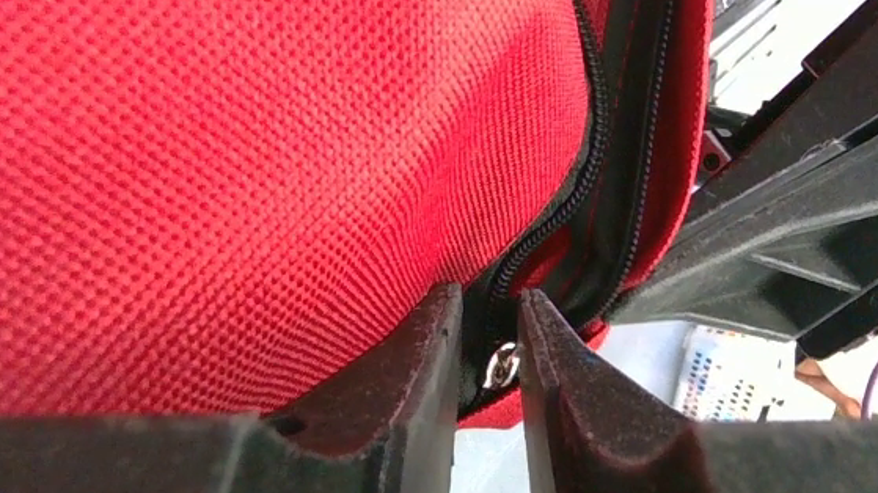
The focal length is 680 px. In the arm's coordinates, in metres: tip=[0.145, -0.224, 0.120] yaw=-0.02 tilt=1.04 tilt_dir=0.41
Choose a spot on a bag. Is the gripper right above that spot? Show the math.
Bag: at (275, 76)
Where the gripper would land: (486, 296)
Offset right in the image ≈ -0.041 m
Offset up in the image ≈ 0.059 m
Image right, in the arm's axes = (cos(yaw), sin(yaw)) = (cos(-0.02), sin(-0.02)) = (1.000, -0.020)
Image up, in the arm's axes = (-sin(yaw), cos(yaw)) = (0.020, 1.000)
Move = offset right × image right + offset up × image up = -0.041 × (1.000, -0.020) + 0.059 × (0.020, 1.000) = (-0.040, 0.060) m
Target = tip + move = (0.145, -0.224) + (-0.040, 0.060) = (0.105, -0.164) m
Length of the move = √((-0.040)² + 0.060²) = 0.072 m
Lined up (within 0.02 m)? 0.072 ≥ 0.02, so no
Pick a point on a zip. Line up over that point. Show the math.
Zip: at (594, 286)
Where the gripper would land: (486, 296)
Offset right in the image ≈ 0.010 m
Offset up in the image ≈ 0.004 m
Image right, in the arm's axes = (cos(yaw), sin(yaw)) = (cos(-0.02), sin(-0.02)) = (1.000, -0.020)
Image up, in the arm's axes = (-sin(yaw), cos(yaw)) = (0.020, 1.000)
Move = offset right × image right + offset up × image up = 0.010 × (1.000, -0.020) + 0.004 × (0.020, 1.000) = (0.010, 0.004) m
Target = tip + move = (0.145, -0.224) + (0.010, 0.004) = (0.155, -0.220) m
Length of the move = √(0.010² + 0.004²) = 0.011 m
Lined up before the move (within 0.02 m)? 0.011 < 0.02, so yes
